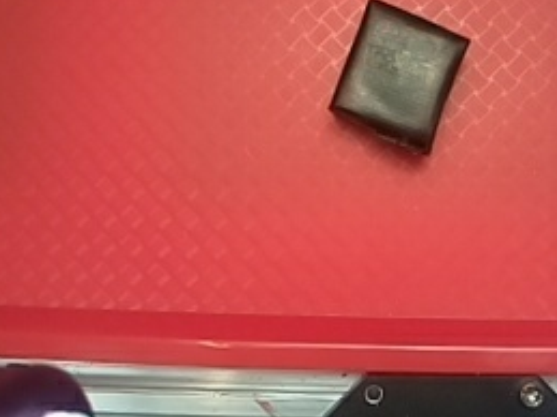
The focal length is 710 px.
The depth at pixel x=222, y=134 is 30 cm.
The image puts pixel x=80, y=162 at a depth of 31 cm.
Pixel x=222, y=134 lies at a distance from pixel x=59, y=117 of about 7 cm.
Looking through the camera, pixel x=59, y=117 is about 31 cm away.
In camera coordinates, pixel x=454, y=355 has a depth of 27 cm.
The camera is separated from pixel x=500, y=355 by 27 cm.
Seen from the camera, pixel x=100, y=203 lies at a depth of 31 cm.
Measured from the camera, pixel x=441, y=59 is 27 cm away.
